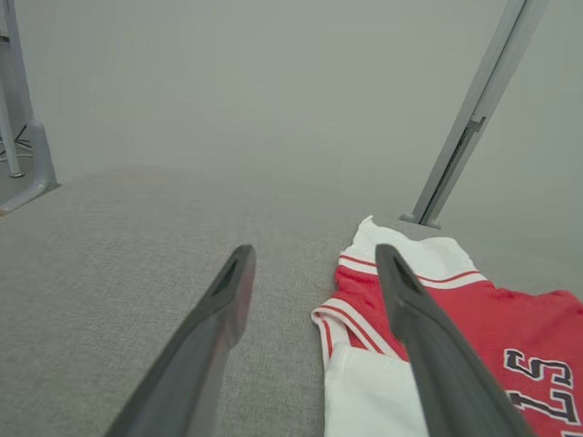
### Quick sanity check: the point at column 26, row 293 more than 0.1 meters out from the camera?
yes

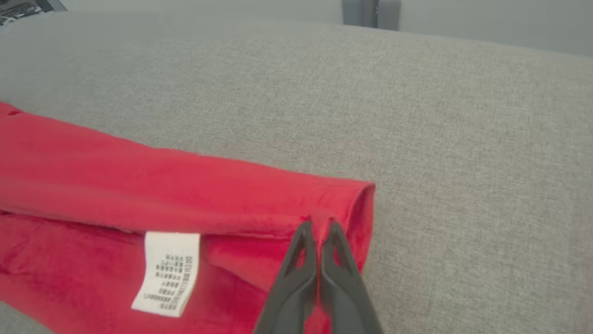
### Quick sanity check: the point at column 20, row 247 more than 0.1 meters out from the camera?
yes

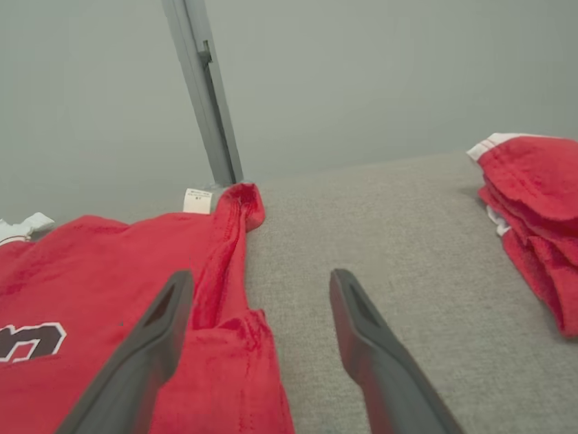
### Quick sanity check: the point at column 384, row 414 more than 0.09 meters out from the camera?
no

